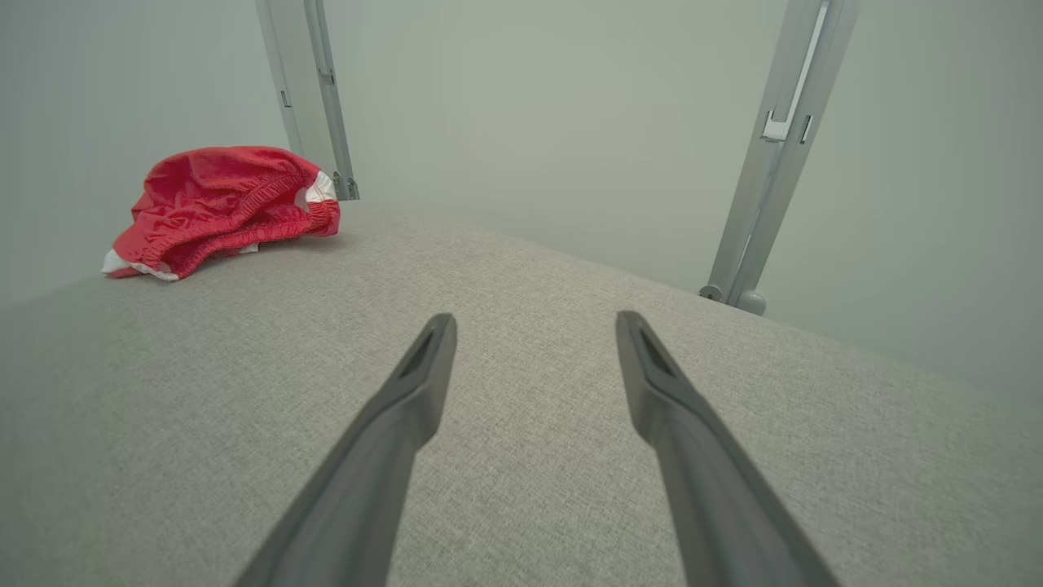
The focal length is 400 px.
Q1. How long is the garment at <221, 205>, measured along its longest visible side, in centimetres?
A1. I'd say 21.6 centimeters.

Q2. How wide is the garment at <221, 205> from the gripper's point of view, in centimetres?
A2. That'd be about 10.3 centimeters.

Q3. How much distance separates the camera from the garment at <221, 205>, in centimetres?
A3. Looks like 40.6 centimeters.

